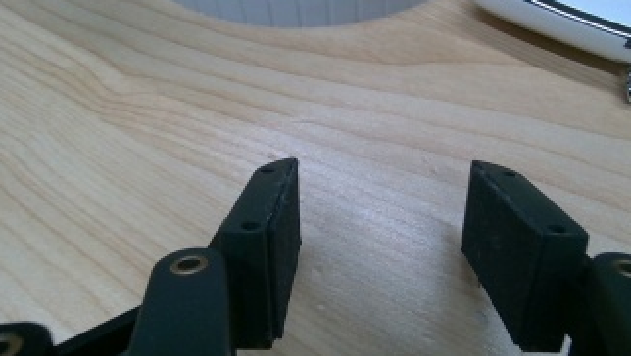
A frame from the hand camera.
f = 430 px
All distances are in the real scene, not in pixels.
How far do you reckon the spot at x=89, y=130 is from the spot at x=543, y=110? Use a full sentence.
=> The distance separating the spot at x=89, y=130 and the spot at x=543, y=110 is roughly 14.3 cm.
What's the spatial distance between the spot at x=506, y=304 and the spot at x=97, y=341? Use a full sentence.
=> Taking depth into account, the spot at x=506, y=304 and the spot at x=97, y=341 are 6.8 cm apart.
The spot at x=565, y=4 closer than the spot at x=97, y=341?
=> No
Estimate the distance that separates the spot at x=163, y=206 and the spot at x=565, y=4. Use a full sentence.
=> A string stretched from the spot at x=163, y=206 to the spot at x=565, y=4 would measure 13.6 cm.
depth from camera for the spot at x=269, y=96
Use a full sentence.
=> The distance from the camera to the spot at x=269, y=96 is 14.0 cm.
How far off is the spot at x=89, y=130 from whoever took this picture? Use a full sentence.
=> The spot at x=89, y=130 appears at a camera distance of 14.0 cm.
